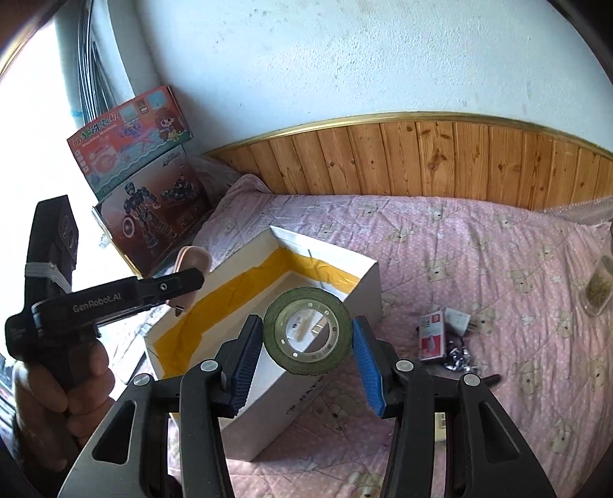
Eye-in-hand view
* **bed position in the image:** (478, 238)
* **the box seen at (368, 268) depth from viewpoint:** 27.6 cm.
* **pixel (386, 125) z-depth:** 48.5 cm.
* **pixel (187, 113) depth from viewpoint:** 74.7 cm.
